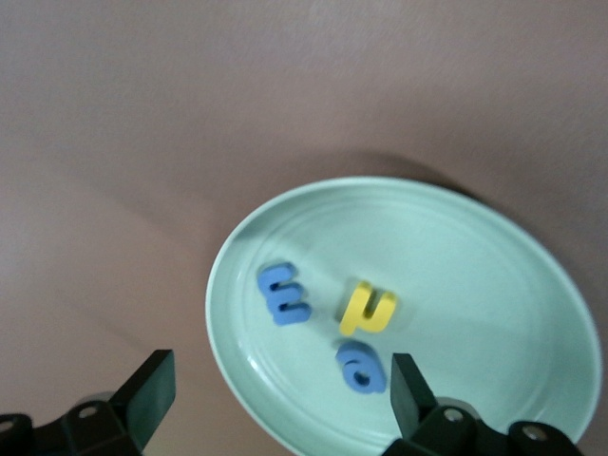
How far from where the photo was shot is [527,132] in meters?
0.156

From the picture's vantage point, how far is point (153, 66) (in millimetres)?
202

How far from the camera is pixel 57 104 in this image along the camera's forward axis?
9.21 inches

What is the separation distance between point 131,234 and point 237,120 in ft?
0.392

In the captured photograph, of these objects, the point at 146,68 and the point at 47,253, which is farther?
the point at 47,253

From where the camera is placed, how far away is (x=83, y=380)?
1.149 feet

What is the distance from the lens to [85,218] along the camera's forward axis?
0.265 meters

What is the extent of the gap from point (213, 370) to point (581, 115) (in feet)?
0.900

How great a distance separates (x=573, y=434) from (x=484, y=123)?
5.92 inches

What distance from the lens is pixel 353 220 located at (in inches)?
7.49

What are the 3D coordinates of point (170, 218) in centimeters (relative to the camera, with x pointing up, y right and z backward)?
(0.9, -8.9, -23.8)

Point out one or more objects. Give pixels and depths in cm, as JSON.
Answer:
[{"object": "green plate", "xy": [476, 246], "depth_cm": 17.4}, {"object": "yellow hooked letter", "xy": [356, 309], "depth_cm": 20.0}, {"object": "rounded blue letter", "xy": [362, 366], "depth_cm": 21.6}, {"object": "blue E-like letter", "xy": [283, 294], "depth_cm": 21.7}]

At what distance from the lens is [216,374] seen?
0.929 feet

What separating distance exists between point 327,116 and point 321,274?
86mm

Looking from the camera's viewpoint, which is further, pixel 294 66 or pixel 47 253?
pixel 47 253

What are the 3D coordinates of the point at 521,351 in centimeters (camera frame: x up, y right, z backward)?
(-6.0, 10.9, -18.5)

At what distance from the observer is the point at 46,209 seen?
10.83 inches

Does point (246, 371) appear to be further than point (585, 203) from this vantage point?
Yes
